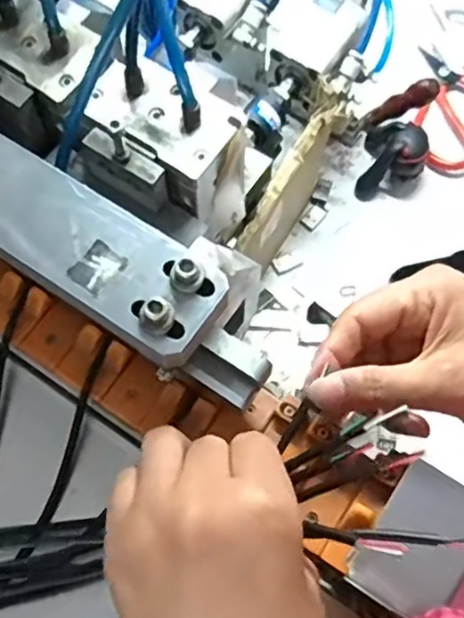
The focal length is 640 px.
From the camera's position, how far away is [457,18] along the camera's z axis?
22.45 inches

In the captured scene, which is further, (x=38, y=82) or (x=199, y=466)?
(x=38, y=82)

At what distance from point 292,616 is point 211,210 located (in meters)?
0.196

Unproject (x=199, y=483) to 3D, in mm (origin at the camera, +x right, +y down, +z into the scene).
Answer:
(-11, 59, 210)

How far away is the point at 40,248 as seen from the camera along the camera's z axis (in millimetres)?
245

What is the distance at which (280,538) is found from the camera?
194 millimetres

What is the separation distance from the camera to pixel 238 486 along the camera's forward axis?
203 millimetres

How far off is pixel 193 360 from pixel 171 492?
0.250 ft

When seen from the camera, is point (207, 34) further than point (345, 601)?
Yes

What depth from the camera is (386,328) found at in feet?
0.913

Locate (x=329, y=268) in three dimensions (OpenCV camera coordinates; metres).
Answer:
(0.071, -0.028, 0.473)

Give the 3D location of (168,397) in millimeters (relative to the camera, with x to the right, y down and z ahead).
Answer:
(-30, 43, 300)

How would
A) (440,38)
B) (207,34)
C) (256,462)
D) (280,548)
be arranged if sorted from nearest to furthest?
(280,548), (256,462), (207,34), (440,38)

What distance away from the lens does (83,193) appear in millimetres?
256

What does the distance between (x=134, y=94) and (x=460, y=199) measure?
30.3 centimetres

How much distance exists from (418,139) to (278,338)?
0.176m

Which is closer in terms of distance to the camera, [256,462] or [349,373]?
[256,462]

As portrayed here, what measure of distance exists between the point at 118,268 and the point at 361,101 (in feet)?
1.546

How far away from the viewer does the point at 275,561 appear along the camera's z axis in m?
0.190

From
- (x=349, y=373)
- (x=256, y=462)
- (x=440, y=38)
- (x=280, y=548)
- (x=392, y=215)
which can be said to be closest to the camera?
(x=280, y=548)

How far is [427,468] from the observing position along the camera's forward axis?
28.0 centimetres

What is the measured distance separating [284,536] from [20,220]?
15.4 centimetres

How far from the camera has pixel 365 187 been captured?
1.645 feet
